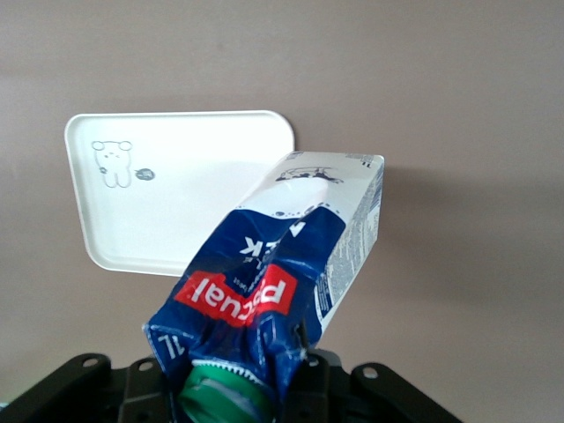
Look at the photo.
### Which one is deeper in the image, the spot at 0,241 or the spot at 276,357?
(1) the spot at 276,357
(2) the spot at 0,241
(2)

### How far away from the viewer does the spot at 453,165 sit?
(1) 142 cm
(2) 73 cm
(3) 38 cm
(3)

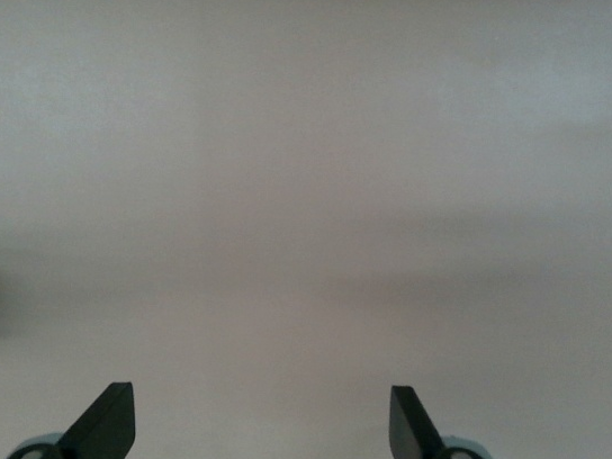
### Which one is deeper in the image, the spot at 425,432 or the spot at 149,331?
(1) the spot at 425,432
(2) the spot at 149,331
(2)

### How far away from the viewer does the spot at 524,367 sit?
(1) 30 cm
(2) 61 cm
(3) 43 cm
(2)

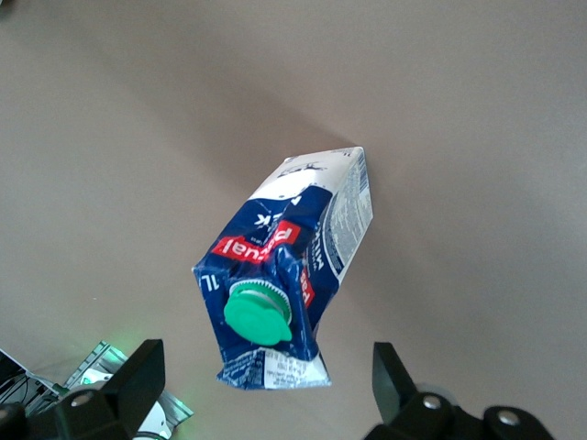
### Which one is deeper in the image, the spot at 384,247 or the spot at 411,129?
(1) the spot at 411,129
(2) the spot at 384,247
(2)

### How far away from the viewer does the spot at 109,188 sit?
(1) 67 cm
(2) 110 cm
(3) 25 cm
(4) 41 cm
(4)

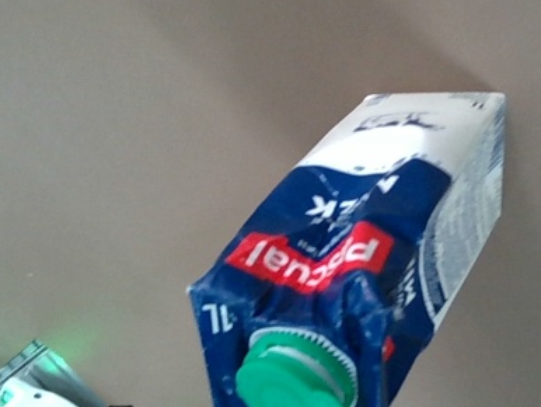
### Which one is deeper in the image, the spot at 126,350 or the spot at 300,80?
(1) the spot at 126,350
(2) the spot at 300,80
(1)

### How far away from the viewer does the spot at 13,282 sit?
(1) 219 cm
(2) 138 cm
(3) 87 cm
(4) 55 cm
(4)

